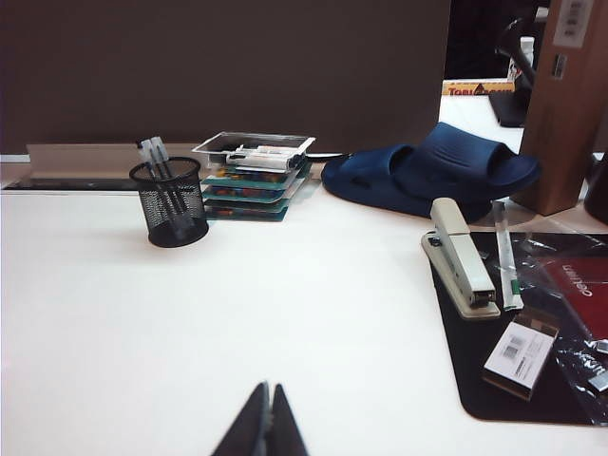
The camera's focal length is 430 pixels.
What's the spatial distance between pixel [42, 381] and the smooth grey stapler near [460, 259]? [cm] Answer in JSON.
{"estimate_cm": 41.8}
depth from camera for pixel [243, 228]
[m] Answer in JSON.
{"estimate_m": 0.630}
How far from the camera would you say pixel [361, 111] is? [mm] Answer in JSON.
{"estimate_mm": 777}
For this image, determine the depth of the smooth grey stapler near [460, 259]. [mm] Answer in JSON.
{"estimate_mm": 450}
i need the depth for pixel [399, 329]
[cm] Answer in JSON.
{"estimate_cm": 43.0}
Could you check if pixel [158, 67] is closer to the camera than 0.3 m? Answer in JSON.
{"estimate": false}
